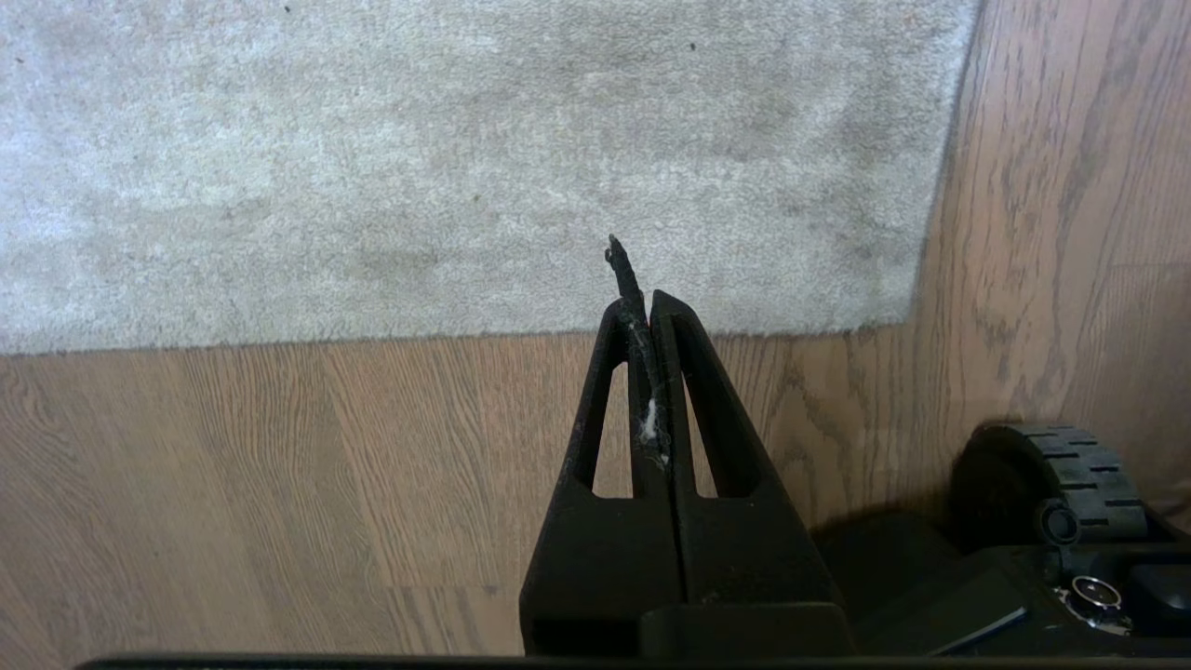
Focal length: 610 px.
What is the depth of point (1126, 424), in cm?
52.0
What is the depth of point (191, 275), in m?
0.467
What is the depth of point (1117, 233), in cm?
45.0
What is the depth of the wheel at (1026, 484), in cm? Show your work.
Real size ~ 13.1 cm
Opposite edges: (951, 488), (1129, 479)
Apparent size = sqrt((1129 - 951)**2 + (488 - 479)**2) = 178 px
Depth = focal length * real size / apparent size = 610 * 13.1 / 178 = 44.9 cm
